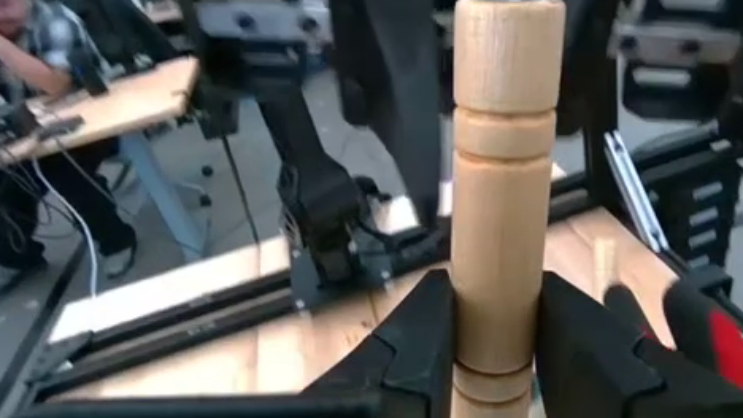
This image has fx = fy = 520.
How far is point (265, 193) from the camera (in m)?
2.623
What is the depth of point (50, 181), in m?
1.904
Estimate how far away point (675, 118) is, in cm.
18.1
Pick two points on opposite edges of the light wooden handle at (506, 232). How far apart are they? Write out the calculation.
Real size ≈ 1.6 cm
Endpoints: (453, 232), (543, 233)
Size in the image = sqrt((543 - 453)^2 + (233 - 232)^2) = 90 px
